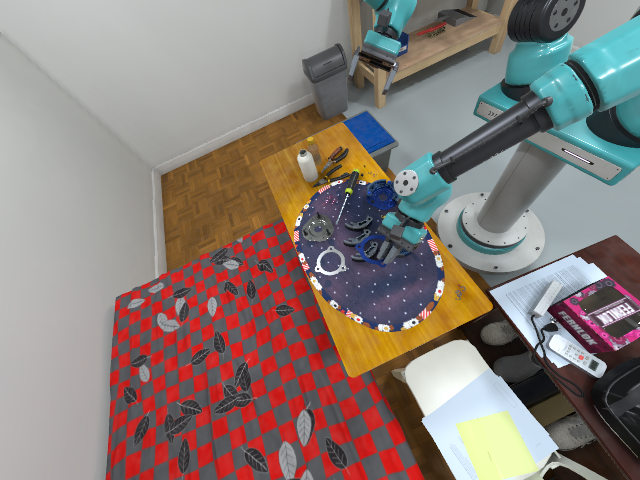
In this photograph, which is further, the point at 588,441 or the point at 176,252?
the point at 176,252

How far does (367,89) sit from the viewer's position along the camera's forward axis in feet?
7.827

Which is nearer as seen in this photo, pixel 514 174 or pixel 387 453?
pixel 387 453

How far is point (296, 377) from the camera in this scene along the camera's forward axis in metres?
0.921

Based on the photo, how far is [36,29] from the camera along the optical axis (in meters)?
1.472

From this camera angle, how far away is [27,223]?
109.8 cm

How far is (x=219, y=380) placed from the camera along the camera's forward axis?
973mm

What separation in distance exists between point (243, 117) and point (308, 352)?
87.36 inches

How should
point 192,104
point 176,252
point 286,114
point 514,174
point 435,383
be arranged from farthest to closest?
point 286,114, point 192,104, point 176,252, point 514,174, point 435,383

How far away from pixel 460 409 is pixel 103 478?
134.7 cm

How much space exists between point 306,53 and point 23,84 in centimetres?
187.8

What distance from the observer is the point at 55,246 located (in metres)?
1.168

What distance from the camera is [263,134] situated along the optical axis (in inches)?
94.53

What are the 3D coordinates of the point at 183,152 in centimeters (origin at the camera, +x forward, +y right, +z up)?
(236.8, -131.6, 84.3)

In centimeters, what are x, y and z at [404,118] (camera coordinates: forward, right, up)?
(208.3, 71.6, 103.0)

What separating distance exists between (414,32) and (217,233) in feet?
8.181

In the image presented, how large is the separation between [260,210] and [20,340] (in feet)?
4.445

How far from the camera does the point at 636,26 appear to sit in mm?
285

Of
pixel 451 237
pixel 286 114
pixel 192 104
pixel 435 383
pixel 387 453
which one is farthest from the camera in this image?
pixel 286 114

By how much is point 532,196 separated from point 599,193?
835mm

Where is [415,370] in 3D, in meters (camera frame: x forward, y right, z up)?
(0.894, 0.347, -0.475)

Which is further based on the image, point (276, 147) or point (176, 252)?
point (276, 147)

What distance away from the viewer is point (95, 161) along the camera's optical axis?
168.6 centimetres
